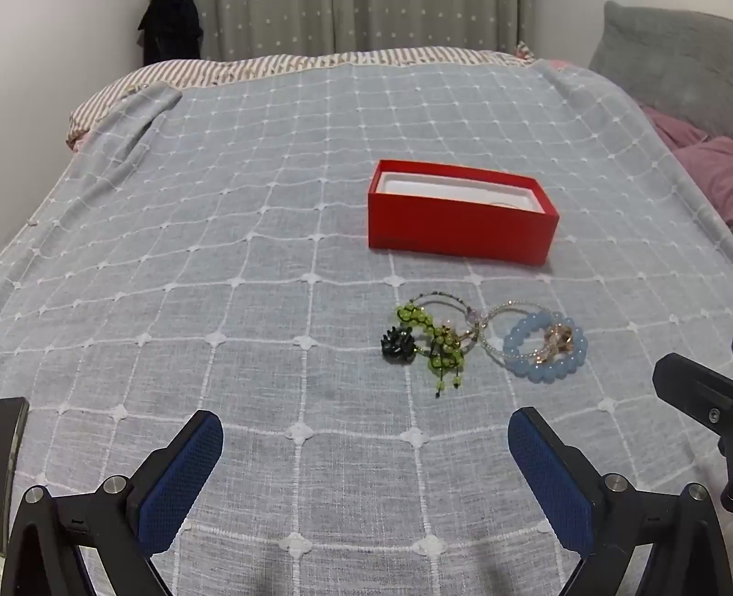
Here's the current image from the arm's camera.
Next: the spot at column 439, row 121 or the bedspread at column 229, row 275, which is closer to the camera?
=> The bedspread at column 229, row 275
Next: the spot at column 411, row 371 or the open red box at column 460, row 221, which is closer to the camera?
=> The spot at column 411, row 371
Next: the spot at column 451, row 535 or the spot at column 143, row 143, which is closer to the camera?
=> The spot at column 451, row 535
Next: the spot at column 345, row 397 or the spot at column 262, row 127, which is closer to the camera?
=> The spot at column 345, row 397
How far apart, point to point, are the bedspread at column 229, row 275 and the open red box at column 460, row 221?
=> 21.9 cm
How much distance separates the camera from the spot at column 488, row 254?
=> 30.4 cm
